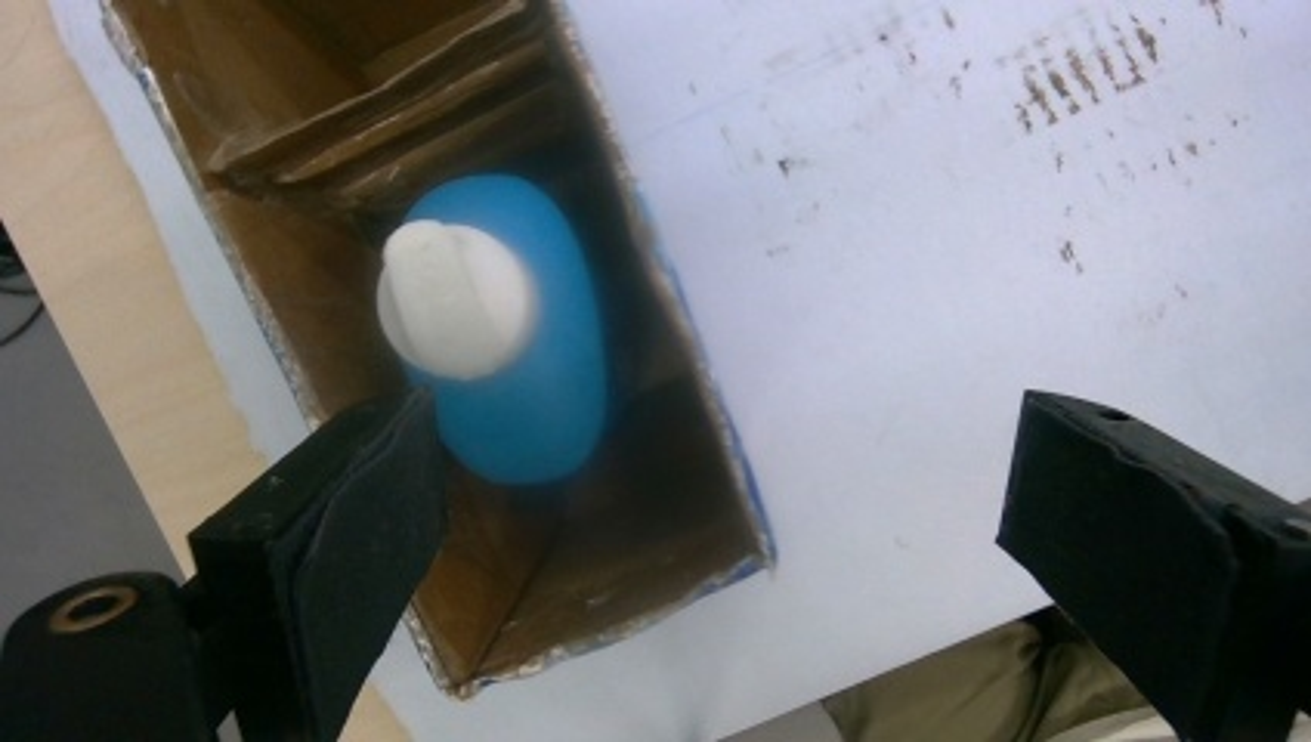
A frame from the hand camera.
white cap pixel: (502,332)
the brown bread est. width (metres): Can't see any brown bread.
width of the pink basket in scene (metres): Not visible.
